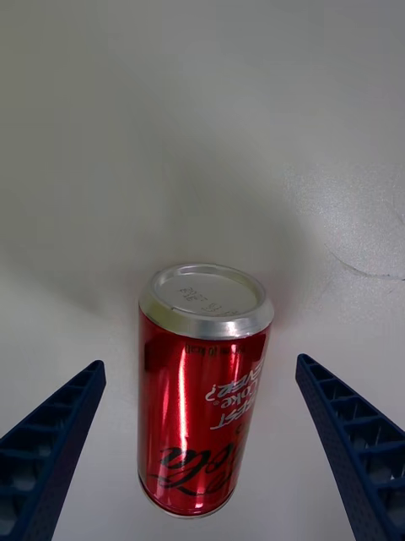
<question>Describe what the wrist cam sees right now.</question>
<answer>A shiny red can with black and white lettering stands upside down on a plain pale surface, with its silver base facing up. Two dark blue ribbed gripper fingers come in from the lower left and right, one on each side of it. There is a thin crack or line in the surface on the right.</answer>
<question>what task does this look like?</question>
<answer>Picking up a drink can</answer>
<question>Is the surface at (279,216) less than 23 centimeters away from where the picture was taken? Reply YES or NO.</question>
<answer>YES</answer>
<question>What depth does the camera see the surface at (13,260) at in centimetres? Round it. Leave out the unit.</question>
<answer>16</answer>
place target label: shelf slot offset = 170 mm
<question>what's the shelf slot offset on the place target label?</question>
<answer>The shelf slot offset is 170 mm.</answer>
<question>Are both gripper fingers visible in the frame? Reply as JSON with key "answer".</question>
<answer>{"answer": "yes"}</answer>
